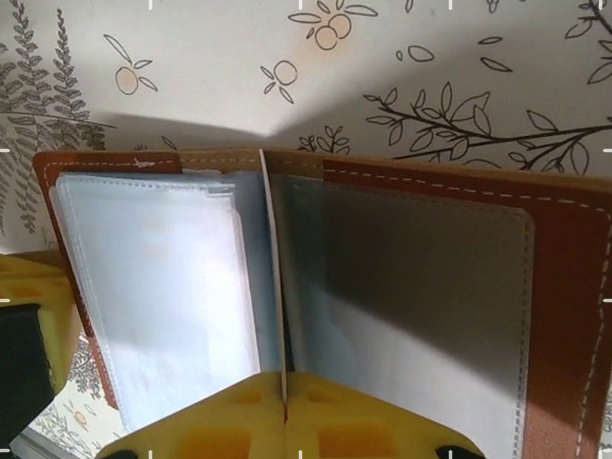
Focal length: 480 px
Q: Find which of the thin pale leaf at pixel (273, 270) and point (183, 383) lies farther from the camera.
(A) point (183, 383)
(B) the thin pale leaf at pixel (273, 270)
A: A
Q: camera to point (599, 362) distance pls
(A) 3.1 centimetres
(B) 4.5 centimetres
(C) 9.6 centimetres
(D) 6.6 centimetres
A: C
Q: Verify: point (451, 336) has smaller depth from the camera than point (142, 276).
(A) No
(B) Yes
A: B
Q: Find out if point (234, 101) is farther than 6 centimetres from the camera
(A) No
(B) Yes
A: B
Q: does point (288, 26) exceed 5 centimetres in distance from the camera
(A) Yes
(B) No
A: A
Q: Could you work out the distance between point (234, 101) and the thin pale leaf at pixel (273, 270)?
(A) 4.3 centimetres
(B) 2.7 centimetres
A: A
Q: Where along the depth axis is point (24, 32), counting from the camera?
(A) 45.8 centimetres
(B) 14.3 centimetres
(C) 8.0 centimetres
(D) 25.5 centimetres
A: B
